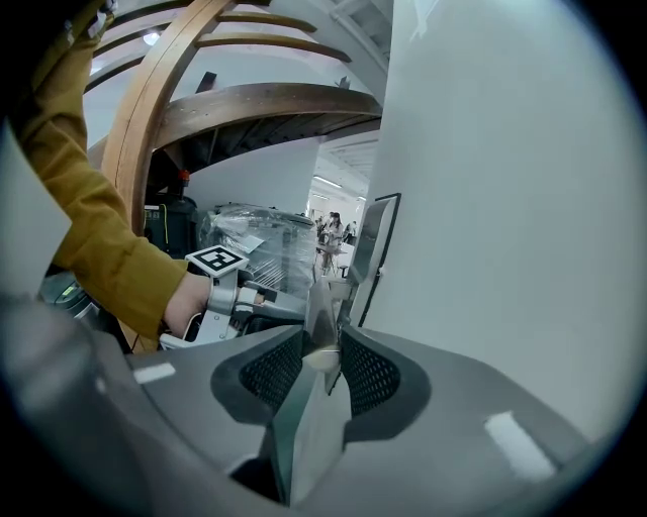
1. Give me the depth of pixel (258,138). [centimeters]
120.7 cm from the camera.
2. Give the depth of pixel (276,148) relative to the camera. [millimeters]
It's roughly 1788 mm from the lens.
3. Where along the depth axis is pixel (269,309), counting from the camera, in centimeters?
Estimated at 17.7 cm.
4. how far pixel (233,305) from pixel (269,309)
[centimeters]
I'd say 4.6 cm.
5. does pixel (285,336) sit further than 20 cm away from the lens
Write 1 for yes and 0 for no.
0
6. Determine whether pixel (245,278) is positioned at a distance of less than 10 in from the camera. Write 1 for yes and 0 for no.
1
